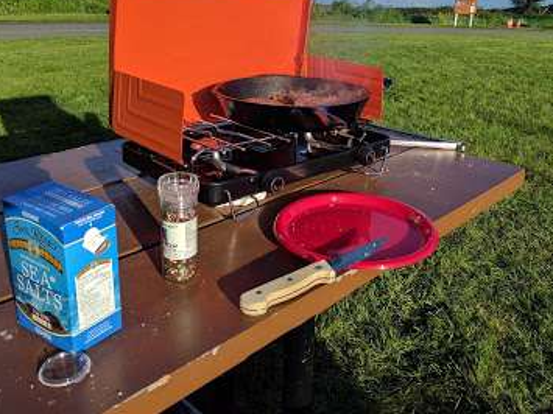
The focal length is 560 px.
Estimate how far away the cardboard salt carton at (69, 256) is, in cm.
99.2
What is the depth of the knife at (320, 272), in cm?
116.9
